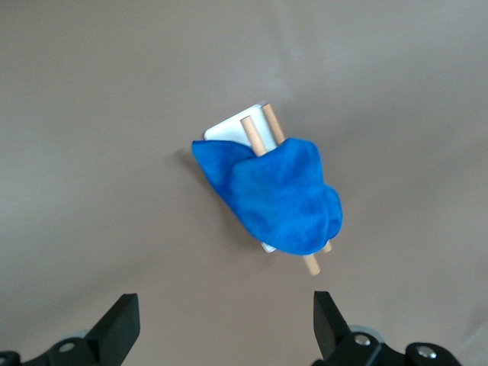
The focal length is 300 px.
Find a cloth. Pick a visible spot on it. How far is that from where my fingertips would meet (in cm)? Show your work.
Where the fingertips would meet: pixel (227, 298), depth: about 16.4 cm
Cloth: pixel (275, 191), depth: about 36.4 cm
Forward = object depth - fingertip depth = 36.4 - 16.4 = 20.0 cm
Right of the fingertips: about 4.6 cm
Down from the fingertips: about -5.6 cm
Total distance = sqrt(forward^2 + right^2 + down^2) = sqrt(20.0^2 + 4.6^2 + (-5.6)^2) = 21.3 cm
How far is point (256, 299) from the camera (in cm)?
53.6
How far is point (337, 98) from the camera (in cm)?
52.8
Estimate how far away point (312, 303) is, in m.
0.572
